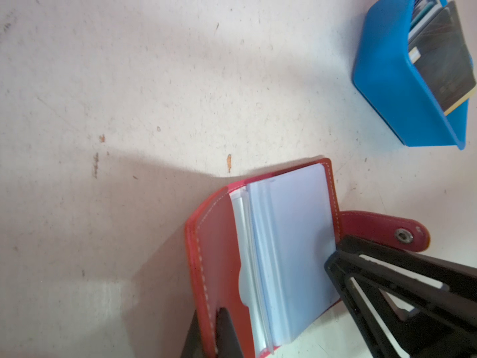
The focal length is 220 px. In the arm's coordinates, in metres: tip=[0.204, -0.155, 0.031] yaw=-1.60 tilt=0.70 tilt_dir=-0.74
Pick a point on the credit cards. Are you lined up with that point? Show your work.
Credit cards: pixel (441, 58)
Going straight down, the gripper lands at: (185, 304)
Error right in the picture ≈ 0.195 m
Error up in the picture ≈ 0.155 m
Picture right, in the arm's axes = (cos(yaw), sin(yaw)) = (cos(-1.60), sin(-1.60)) = (-0.029, -1.000)
Picture up, in the arm's axes = (-sin(yaw), cos(yaw)) = (1.000, -0.029)
Move = error right × picture right + error up × picture up = 0.195 × (-0.029, -1.000) + 0.155 × (1.000, -0.029) = (0.149, -0.199) m
Target = tip + move = (0.204, -0.155) + (0.149, -0.199) = (0.353, -0.354) m
Distance to move = √(0.149² + (-0.199)²) = 0.249 m
Lined up (within 0.02 m)? 0.249 ≥ 0.02, so no
